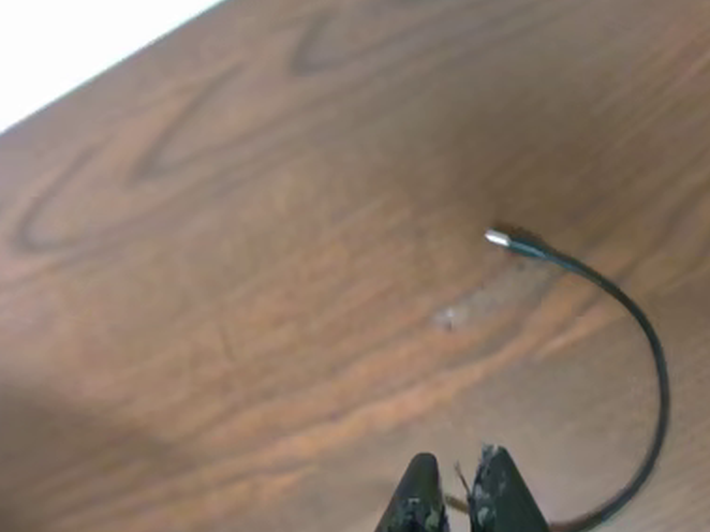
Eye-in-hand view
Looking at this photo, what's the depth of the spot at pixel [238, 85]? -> About 0.458 m.
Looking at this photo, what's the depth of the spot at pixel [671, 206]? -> About 0.324 m.
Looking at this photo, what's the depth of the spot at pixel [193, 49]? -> About 0.482 m.
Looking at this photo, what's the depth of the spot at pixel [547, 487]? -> About 0.305 m.
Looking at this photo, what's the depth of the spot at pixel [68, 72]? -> About 0.498 m.
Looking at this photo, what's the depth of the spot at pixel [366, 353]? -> About 0.364 m.
